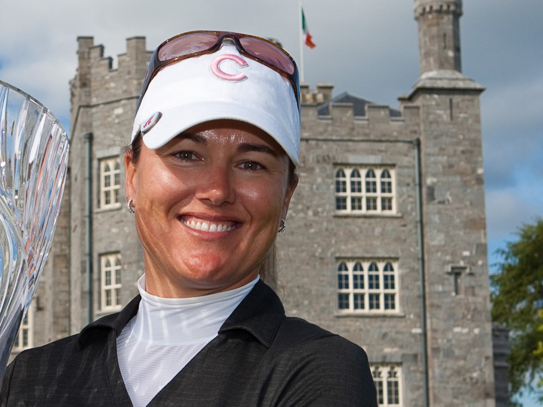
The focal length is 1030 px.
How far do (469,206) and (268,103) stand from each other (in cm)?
3705

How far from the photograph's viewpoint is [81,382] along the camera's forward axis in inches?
77.6

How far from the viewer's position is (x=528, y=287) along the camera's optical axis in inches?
2357

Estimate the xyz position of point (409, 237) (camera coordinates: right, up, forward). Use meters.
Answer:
(4.87, -1.26, 37.91)

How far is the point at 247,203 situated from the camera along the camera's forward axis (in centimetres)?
201

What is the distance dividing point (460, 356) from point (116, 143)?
46.2 ft

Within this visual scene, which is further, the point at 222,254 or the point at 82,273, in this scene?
the point at 82,273

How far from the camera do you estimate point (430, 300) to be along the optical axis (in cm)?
3718

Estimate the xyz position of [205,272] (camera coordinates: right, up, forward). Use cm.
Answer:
(-13, -13, 200)

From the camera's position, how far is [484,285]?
3779cm

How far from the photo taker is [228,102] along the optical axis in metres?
1.94

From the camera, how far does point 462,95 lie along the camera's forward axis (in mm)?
39202

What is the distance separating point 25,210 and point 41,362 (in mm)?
445

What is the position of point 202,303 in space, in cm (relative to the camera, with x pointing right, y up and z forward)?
(-14, -20, 204)

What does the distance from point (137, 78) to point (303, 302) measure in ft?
32.2

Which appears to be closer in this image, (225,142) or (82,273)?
(225,142)

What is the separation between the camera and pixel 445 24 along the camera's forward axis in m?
39.3

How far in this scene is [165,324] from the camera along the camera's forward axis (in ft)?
6.73

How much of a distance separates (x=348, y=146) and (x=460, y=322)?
7.41m

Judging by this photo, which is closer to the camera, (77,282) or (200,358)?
(200,358)

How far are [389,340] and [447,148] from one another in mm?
7405
